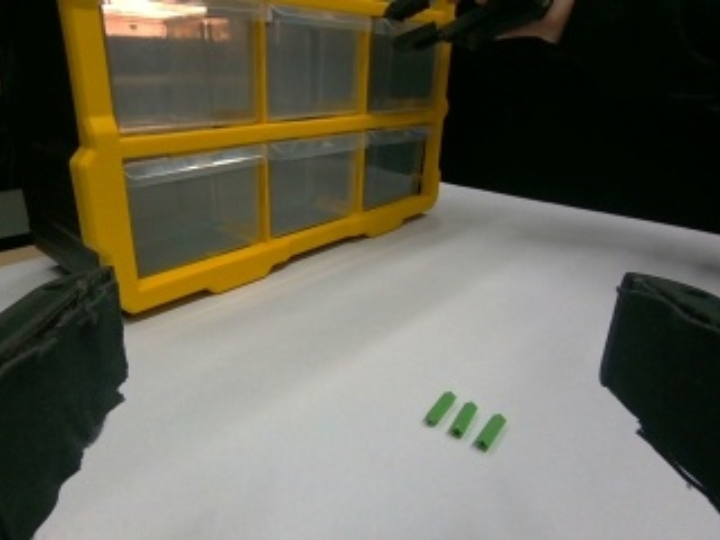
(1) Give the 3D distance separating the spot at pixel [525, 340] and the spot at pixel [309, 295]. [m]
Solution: Approx. 0.155 m
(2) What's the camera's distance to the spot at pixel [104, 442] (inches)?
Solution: Approx. 8.4 in
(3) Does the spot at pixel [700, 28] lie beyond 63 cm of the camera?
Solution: No
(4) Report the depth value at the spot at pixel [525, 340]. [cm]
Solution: Approx. 32.9 cm
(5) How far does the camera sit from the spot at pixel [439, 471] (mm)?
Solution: Approx. 218 mm
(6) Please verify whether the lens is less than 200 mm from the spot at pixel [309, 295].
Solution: No
